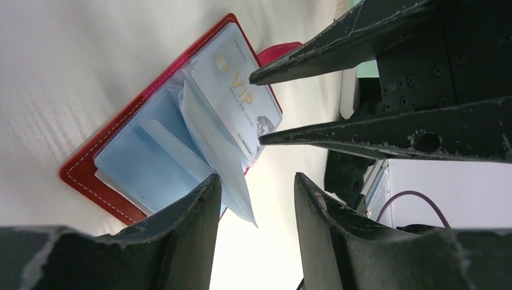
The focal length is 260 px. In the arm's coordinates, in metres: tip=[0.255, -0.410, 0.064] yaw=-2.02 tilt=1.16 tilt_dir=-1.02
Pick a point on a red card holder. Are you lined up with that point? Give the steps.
Red card holder: at (79, 169)
Where the gripper would land, going straight down: (197, 172)
Error right in the picture ≈ -0.073 m
Error up in the picture ≈ 0.008 m
Picture right, in the arm's axes = (cos(yaw), sin(yaw)) = (cos(-2.02), sin(-2.02)) = (-0.434, -0.901)
Picture up, in the arm's axes = (-sin(yaw), cos(yaw)) = (0.901, -0.434)
Move = error right * picture right + error up * picture up = -0.073 * (-0.434, -0.901) + 0.008 * (0.901, -0.434) = (0.039, 0.062) m
New position = tip + move = (0.255, -0.410) + (0.039, 0.062) = (0.294, -0.348) m
Length of the move = sqrt(0.039^2 + 0.062^2) = 0.073 m
Lined up (within 0.02 m)? 0.073 >= 0.02, so no
